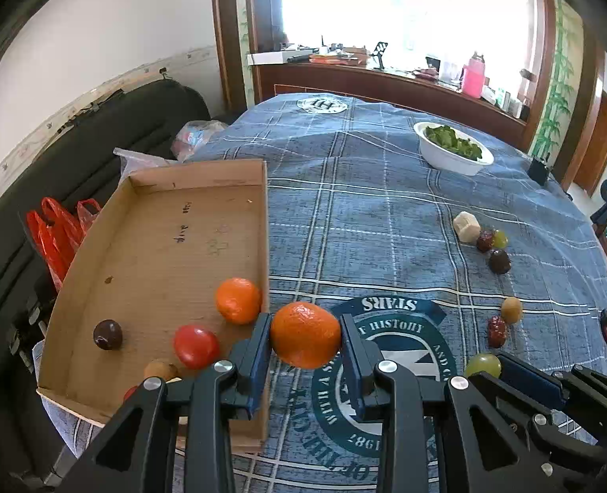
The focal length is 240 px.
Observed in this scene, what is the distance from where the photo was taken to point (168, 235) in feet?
0.788

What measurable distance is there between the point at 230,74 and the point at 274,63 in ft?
1.397

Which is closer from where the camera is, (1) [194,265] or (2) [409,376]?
(2) [409,376]

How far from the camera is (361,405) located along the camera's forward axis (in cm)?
6.4

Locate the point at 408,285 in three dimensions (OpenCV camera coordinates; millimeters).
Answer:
(97, 35, 207)

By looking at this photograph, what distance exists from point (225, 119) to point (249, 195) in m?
1.119

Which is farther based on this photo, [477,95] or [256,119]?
[477,95]

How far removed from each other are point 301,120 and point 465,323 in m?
0.469

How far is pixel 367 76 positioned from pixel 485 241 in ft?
2.513

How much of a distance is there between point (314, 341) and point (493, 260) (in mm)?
235

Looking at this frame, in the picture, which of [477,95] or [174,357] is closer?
[174,357]

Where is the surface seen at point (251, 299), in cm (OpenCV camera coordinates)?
(-3.8, 3.8, 17.0)

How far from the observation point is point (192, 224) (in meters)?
0.253

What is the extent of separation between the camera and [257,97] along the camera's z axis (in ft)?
3.538

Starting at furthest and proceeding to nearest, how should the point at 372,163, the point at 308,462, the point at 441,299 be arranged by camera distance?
the point at 372,163, the point at 441,299, the point at 308,462

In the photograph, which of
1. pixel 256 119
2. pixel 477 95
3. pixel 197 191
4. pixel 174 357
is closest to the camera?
pixel 174 357

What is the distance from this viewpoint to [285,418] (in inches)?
5.39

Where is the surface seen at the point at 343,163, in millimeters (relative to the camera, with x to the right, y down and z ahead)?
(57, -120, 335)

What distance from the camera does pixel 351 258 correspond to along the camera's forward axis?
0.230 metres

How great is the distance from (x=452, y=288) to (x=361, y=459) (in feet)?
0.563

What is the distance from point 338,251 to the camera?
236 millimetres

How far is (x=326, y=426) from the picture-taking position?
13.2 cm

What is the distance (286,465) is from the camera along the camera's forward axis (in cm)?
11.2
